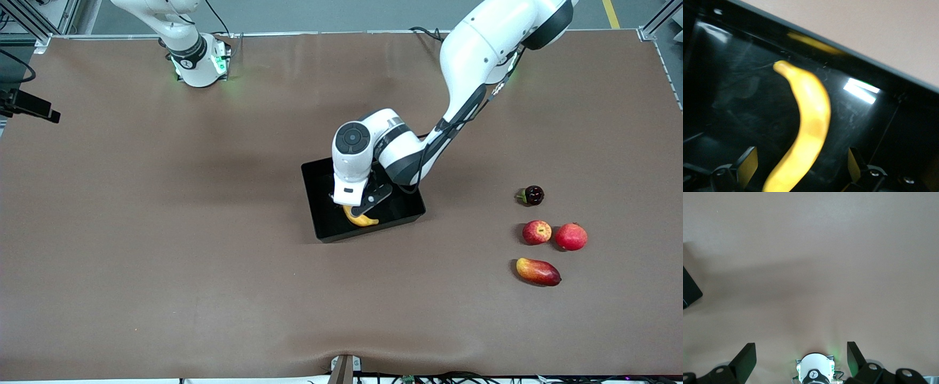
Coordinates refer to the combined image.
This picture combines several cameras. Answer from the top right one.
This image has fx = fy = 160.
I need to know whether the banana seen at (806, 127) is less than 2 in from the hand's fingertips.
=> yes
